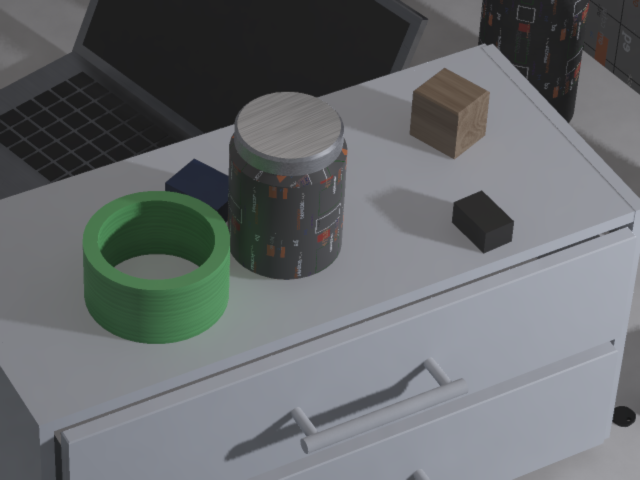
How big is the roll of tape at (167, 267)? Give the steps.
True size ≈ 9.4 cm
Endpoints: (83, 267), (229, 267)
Apparent size = 229 − 83 = 146 px
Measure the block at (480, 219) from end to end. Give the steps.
True size ≈ 4.3 cm
Endpoints: (460, 199), (505, 243)
Apparent size = √((505 − 460)² + (243 − 199)²) = 63 px
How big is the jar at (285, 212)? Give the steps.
True size ≈ 12.4 cm
Endpoints: (284, 279), (289, 92)
Apparent size = √((289 − 284)² + (279 − 92)²) = 187 px
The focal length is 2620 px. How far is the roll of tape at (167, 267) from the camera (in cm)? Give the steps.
Distance from the camera = focal length × true size ÷ apparent size = 2620 × 9.4 ÷ 146 = 168.7 cm
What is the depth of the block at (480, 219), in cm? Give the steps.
Distance from the camera = focal length × true size ÷ apparent size = 2620 × 4.3 ÷ 63 = 178.8 cm
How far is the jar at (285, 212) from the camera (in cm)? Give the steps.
Distance from the camera = focal length × true size ÷ apparent size = 2620 × 12.4 ÷ 187 = 173.7 cm
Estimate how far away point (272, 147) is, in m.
1.675
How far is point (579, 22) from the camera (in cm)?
215.7
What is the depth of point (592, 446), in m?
1.939
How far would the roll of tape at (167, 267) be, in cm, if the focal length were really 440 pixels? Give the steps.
Distance from the camera = focal length × true size ÷ apparent size = 440 × 9.4 ÷ 146 = 28.3 cm
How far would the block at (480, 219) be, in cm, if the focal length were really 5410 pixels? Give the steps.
Distance from the camera = focal length × true size ÷ apparent size = 5410 × 4.3 ÷ 63 = 369.3 cm
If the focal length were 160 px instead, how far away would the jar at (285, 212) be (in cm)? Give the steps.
Distance from the camera = focal length × true size ÷ apparent size = 160 × 12.4 ÷ 187 = 10.6 cm
